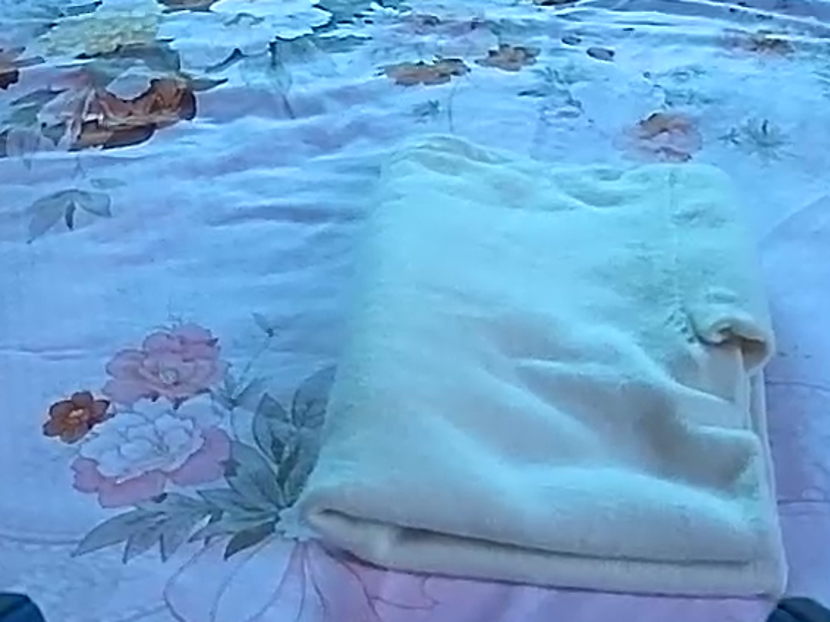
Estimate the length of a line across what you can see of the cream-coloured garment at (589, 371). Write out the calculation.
Physical span ~ 18.2 cm
Edge pixels: (340, 347), (765, 389)
Span in pixels = sqrt((765 - 340)**2 + (389 - 347)**2) = 427 px
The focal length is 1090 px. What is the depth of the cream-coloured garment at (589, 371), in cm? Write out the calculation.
Distance = focal length * physical span / span in pixels = 1090 * 18.2 / 427 = 46.5 cm
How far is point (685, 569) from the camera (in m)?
0.398
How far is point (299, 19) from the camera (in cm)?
83.2
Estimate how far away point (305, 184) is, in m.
0.638
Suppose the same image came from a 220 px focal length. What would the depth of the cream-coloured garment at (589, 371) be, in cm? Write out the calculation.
Distance = focal length * physical span / span in pixels = 220 * 18.2 / 427 = 9.4 cm
